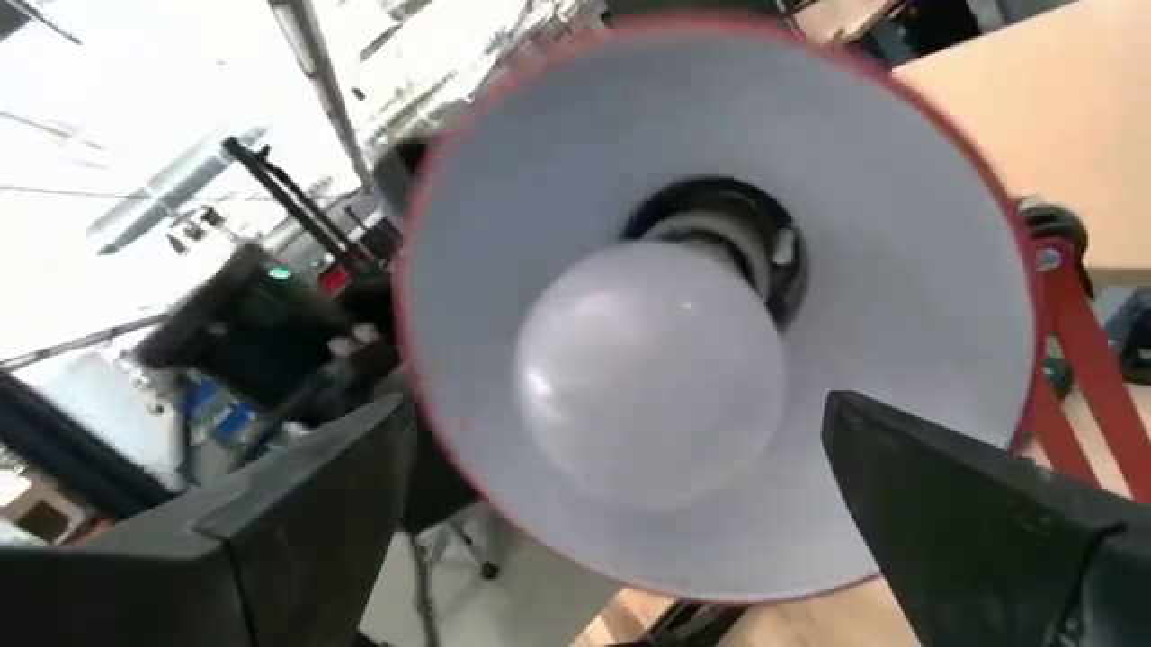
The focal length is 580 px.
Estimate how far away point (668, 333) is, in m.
0.117
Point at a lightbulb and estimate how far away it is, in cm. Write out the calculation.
Pixel: (650, 351)
Edges: (581, 261), (717, 486)
Size in pixels = sqrt((717 - 581)**2 + (486 - 261)**2) = 263 px
Actual size ~ 5.7 cm
Distance = focal length * actual size / size in pixels = 580 * 5.7 / 263 = 12.6 cm
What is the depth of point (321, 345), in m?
0.246
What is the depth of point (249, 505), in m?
0.063
